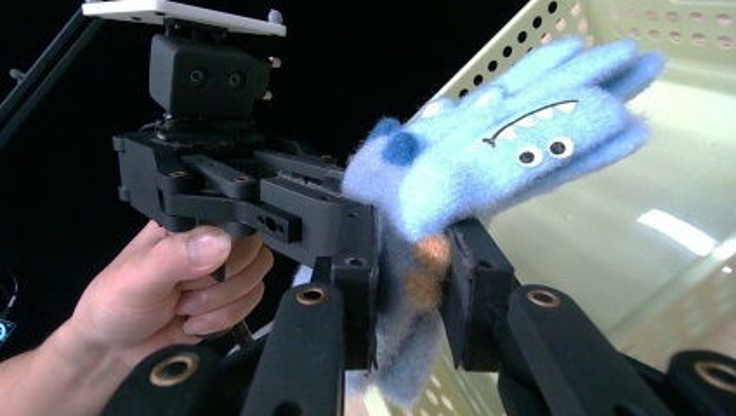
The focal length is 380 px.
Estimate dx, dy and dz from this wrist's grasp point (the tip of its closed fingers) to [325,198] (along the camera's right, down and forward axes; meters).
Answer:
(-0.022, -0.009, 0.006)

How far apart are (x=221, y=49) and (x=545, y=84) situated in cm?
14.3

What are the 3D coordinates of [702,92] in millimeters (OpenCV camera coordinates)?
(217, -75, 243)

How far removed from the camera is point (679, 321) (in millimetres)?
153

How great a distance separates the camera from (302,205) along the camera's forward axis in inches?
4.65

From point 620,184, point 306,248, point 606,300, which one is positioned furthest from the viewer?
point 620,184

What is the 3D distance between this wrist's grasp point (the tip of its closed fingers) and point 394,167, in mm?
22

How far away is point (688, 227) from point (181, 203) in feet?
0.83

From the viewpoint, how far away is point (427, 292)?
0.289 ft

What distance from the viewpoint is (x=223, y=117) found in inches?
7.39

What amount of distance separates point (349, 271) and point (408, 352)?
3.5 centimetres

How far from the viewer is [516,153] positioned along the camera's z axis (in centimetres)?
8.6

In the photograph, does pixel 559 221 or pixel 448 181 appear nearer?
pixel 448 181

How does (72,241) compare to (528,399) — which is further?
(72,241)

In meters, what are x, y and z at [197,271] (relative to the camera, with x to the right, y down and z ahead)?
(-0.066, 0.025, 0.146)

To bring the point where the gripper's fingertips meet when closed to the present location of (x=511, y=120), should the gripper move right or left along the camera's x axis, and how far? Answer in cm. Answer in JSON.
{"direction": "right", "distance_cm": 2.5}

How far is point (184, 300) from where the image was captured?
183 millimetres

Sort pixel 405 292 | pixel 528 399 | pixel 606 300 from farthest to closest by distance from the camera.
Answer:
pixel 606 300, pixel 405 292, pixel 528 399

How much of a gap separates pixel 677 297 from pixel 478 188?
0.313 feet

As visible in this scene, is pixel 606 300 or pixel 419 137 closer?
pixel 419 137

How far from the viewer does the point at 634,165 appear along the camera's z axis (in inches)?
9.69

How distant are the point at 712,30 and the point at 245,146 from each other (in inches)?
11.25

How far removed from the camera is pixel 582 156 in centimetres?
8.4

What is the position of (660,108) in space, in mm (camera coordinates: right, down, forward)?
(200, -68, 256)

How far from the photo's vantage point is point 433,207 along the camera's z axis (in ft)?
0.30

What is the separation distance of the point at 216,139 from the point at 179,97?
0.077 feet

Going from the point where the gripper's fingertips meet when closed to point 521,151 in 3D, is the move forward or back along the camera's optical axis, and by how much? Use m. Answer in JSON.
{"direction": "back", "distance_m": 0.027}
